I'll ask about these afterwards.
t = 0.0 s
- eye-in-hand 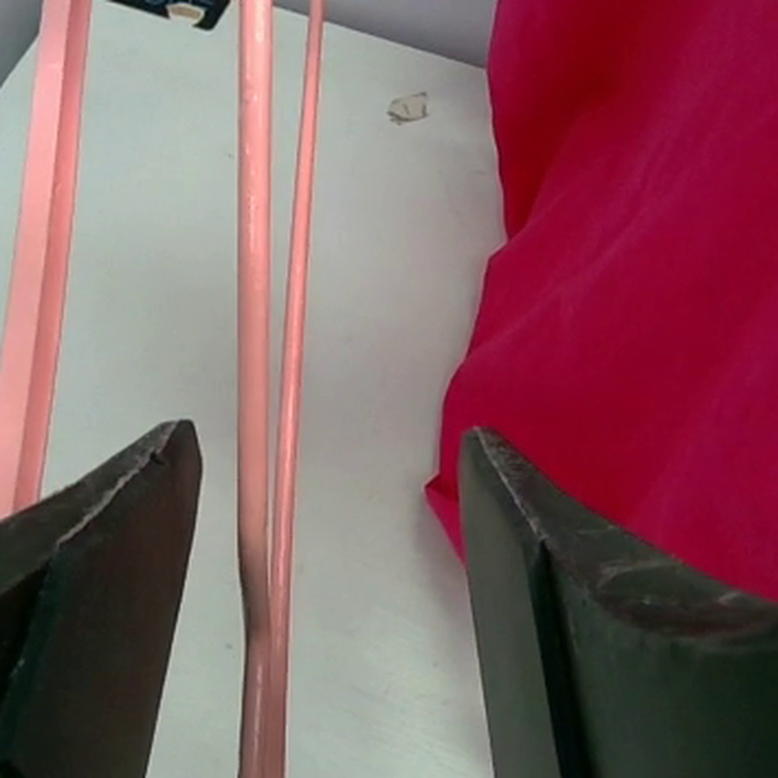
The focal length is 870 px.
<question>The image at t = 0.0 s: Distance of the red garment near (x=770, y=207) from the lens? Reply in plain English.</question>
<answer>It's roughly 22.0 cm from the lens.</answer>
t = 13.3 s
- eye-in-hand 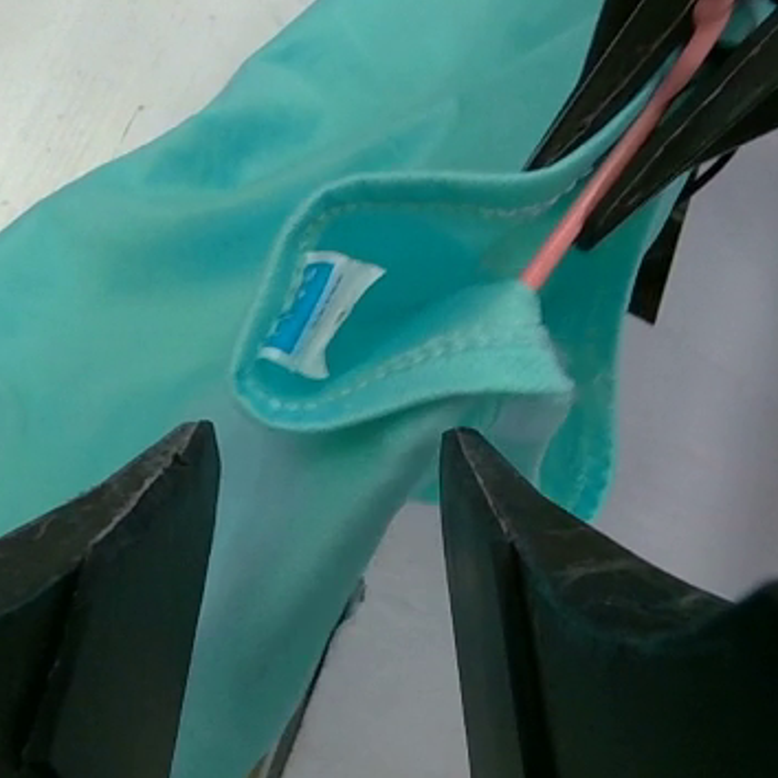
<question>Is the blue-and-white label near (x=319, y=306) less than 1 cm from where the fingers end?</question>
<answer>no</answer>
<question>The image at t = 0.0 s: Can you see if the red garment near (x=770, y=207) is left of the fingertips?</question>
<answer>no</answer>
